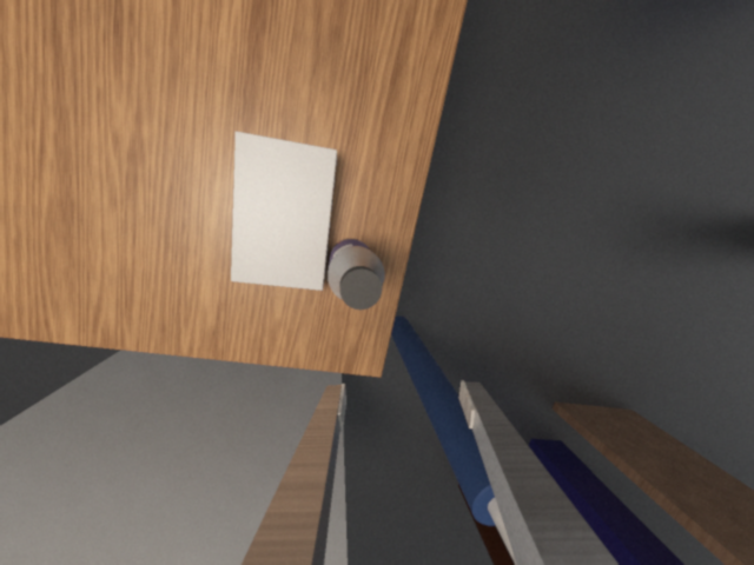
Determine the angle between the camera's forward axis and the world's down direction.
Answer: 16 deg
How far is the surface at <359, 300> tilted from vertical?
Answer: 90 deg
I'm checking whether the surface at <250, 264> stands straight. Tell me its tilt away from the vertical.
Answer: 90 deg
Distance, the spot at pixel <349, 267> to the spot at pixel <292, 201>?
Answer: 4.9 in
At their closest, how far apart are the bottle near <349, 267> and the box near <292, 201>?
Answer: 0.2 in
